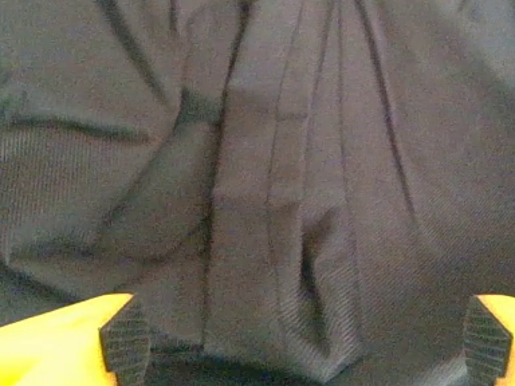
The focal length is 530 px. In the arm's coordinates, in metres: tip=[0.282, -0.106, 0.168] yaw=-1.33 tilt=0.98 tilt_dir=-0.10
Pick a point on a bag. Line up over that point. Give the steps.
Bag: pixel (234, 67)
Spot straight below the gripper: (179, 343)
Error right in the image ≈ 0.016 m
Error up in the image ≈ 0.110 m
Image right, in the arm's axes = (cos(yaw), sin(yaw)) = (cos(-1.33), sin(-1.33)) = (0.238, -0.971)
Image up, in the arm's axes = (-sin(yaw), cos(yaw)) = (0.971, 0.238)
Move = error right · image right + error up · image up = 0.016 · (0.238, -0.971) + 0.110 · (0.971, 0.238) = (0.111, 0.011) m
New position = tip + move = (0.282, -0.106) + (0.111, 0.011) = (0.393, -0.095) m
Length of the move = √(0.111² + 0.011²) = 0.112 m
Lined up before the move (within 0.02 m)? 0.112 ≥ 0.02, so no
